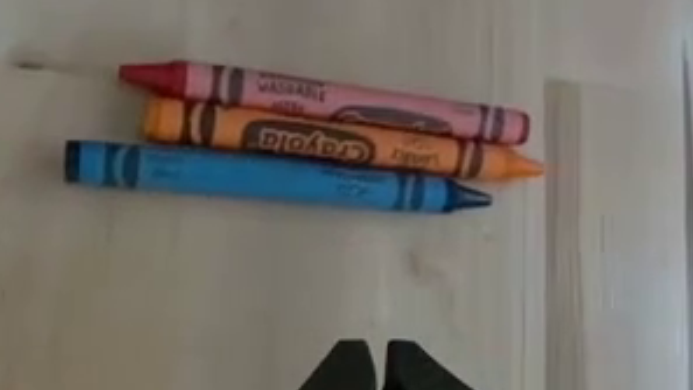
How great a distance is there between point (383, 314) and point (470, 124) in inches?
1.81

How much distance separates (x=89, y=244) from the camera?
14.5 centimetres

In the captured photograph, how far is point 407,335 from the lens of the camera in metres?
0.167

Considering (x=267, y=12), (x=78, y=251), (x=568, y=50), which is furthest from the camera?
(x=568, y=50)

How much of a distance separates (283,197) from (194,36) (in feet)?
0.126

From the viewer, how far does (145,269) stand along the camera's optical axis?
14.8 cm

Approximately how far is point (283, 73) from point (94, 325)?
6.5 cm

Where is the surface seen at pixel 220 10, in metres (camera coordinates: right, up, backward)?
(-0.027, 0.038, -0.162)

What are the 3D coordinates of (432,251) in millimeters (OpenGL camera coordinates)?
(19, -13, -172)

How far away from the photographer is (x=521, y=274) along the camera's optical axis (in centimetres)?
17.9

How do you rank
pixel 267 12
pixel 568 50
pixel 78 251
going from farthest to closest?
pixel 568 50, pixel 267 12, pixel 78 251

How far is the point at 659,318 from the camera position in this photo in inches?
7.58

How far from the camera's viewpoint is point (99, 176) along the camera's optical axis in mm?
141

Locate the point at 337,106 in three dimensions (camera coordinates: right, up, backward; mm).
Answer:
(-2, 18, -161)

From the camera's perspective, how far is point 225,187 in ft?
0.493

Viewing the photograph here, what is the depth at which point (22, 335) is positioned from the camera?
13.8 cm

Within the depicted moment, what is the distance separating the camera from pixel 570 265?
0.607 ft

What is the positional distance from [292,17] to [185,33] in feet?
0.079

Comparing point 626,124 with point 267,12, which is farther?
point 626,124

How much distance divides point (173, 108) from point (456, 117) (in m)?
0.062

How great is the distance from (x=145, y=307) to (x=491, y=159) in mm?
82

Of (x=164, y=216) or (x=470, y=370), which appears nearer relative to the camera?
(x=164, y=216)

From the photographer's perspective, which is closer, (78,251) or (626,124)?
(78,251)
